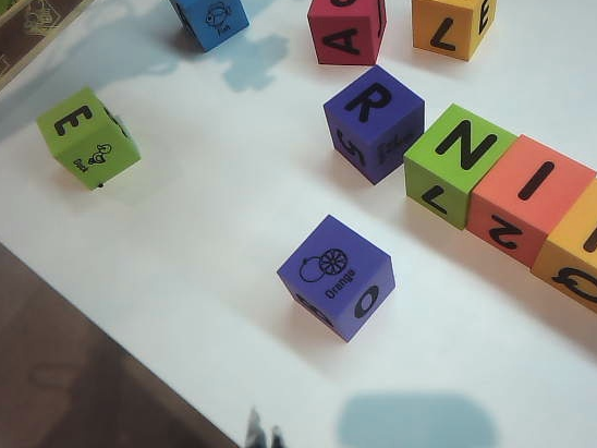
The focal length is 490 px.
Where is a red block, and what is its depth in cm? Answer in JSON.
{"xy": [345, 27], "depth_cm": 40.1}
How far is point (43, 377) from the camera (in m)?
1.240
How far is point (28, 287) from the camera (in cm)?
135.7
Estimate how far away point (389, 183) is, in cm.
38.2
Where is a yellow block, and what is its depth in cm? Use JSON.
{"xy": [454, 22], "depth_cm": 38.6}
